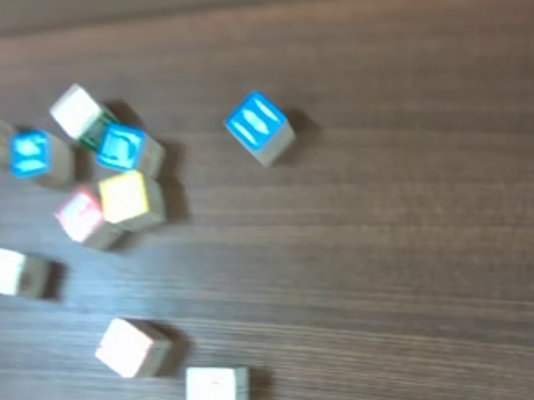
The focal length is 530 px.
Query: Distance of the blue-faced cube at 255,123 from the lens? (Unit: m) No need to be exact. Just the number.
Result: 0.34
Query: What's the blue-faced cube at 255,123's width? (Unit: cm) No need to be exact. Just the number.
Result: 4
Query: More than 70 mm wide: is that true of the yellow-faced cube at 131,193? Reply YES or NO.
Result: NO
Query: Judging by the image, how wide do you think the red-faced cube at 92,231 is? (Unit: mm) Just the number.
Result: 28
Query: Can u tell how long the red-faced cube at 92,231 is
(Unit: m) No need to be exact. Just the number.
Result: 0.04
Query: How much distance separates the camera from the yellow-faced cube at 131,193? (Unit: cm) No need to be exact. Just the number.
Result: 35
